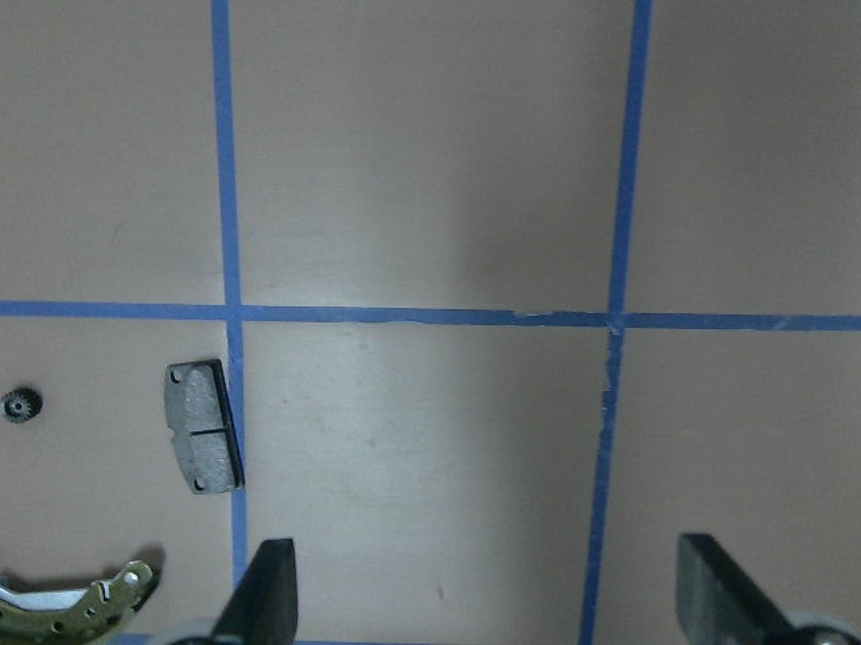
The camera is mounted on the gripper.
gripper pushed 50 centimetres where it points... still short of the small black bearing gear at [22, 403]? Answer: nope
Tell me the sideways offset of the small black bearing gear at [22, 403] relative to the end effector. Answer: left 27.6 centimetres
